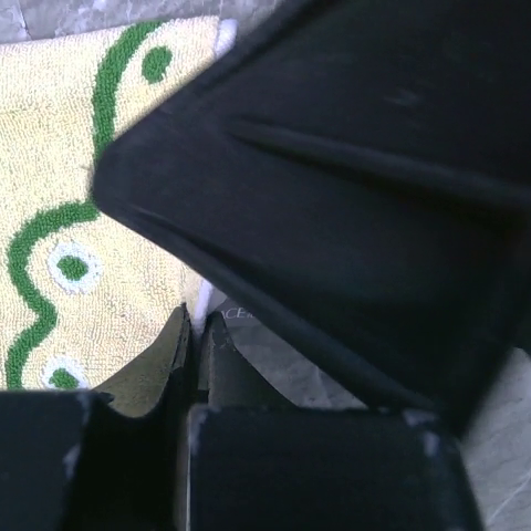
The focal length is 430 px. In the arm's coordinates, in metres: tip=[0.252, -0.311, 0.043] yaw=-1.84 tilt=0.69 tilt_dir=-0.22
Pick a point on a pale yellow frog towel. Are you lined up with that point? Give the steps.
Pale yellow frog towel: at (6, 287)
Spot straight below the gripper: (207, 304)
Error right in the image: about -0.085 m
Error up in the image: about 0.004 m
Image right, in the arm's axes = (cos(yaw), sin(yaw)) = (cos(-1.84), sin(-1.84)) = (-0.266, -0.964)
Image up, in the arm's axes = (-sin(yaw), cos(yaw)) = (0.964, -0.266)
Move = error right * image right + error up * image up = -0.085 * (-0.266, -0.964) + 0.004 * (0.964, -0.266) = (0.026, 0.081) m
Target = tip + move = (0.252, -0.311) + (0.026, 0.081) = (0.278, -0.230) m
Distance to move = sqrt(0.026^2 + 0.081^2) = 0.085 m
Lined up (within 0.02 m)? 0.085 >= 0.02, so no
